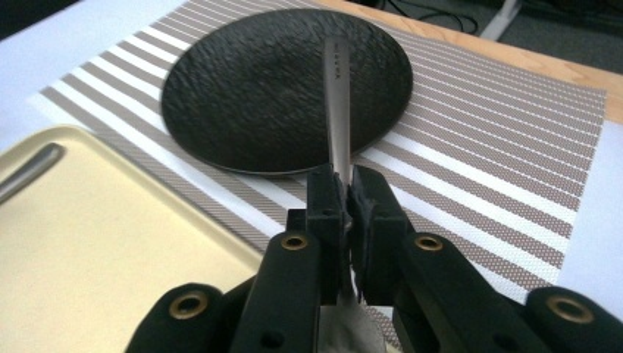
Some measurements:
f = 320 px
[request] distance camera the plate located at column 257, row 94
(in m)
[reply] 0.28 m
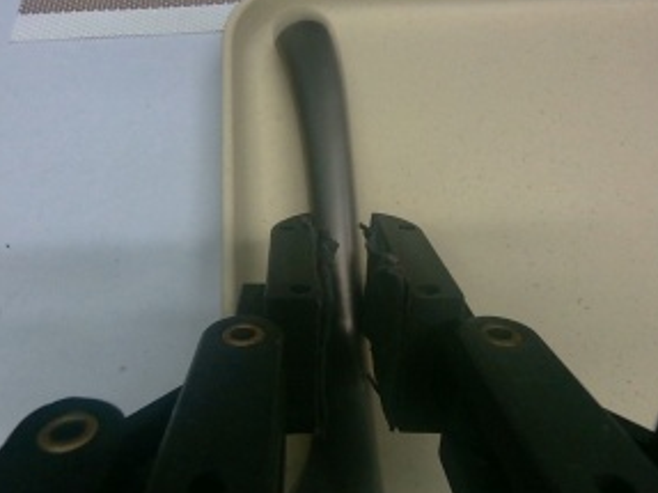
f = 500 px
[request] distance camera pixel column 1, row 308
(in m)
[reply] 0.12 m
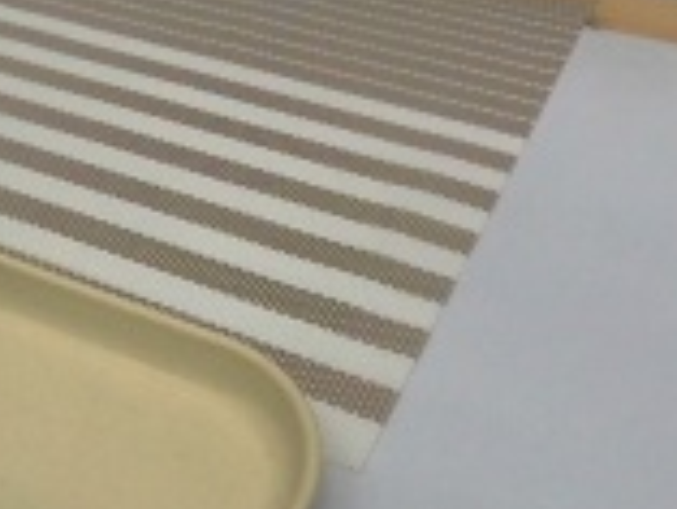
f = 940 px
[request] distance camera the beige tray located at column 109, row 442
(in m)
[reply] 0.20 m
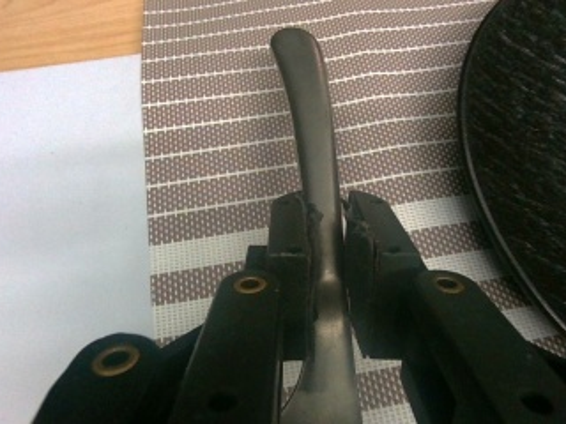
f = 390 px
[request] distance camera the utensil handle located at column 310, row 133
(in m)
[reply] 0.12 m
